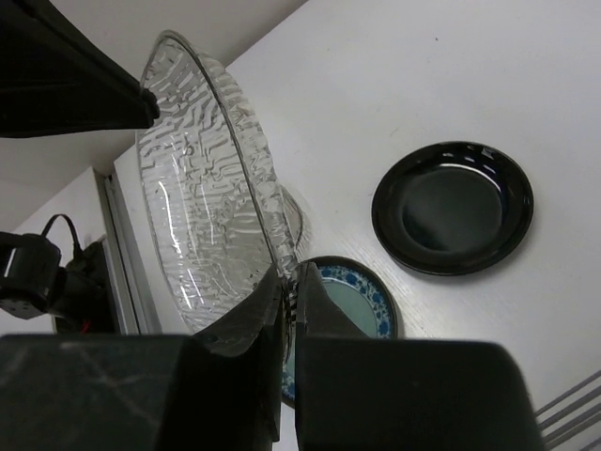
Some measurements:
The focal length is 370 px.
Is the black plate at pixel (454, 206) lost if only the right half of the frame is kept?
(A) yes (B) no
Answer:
B
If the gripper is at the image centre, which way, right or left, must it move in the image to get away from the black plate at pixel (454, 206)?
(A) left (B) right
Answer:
A
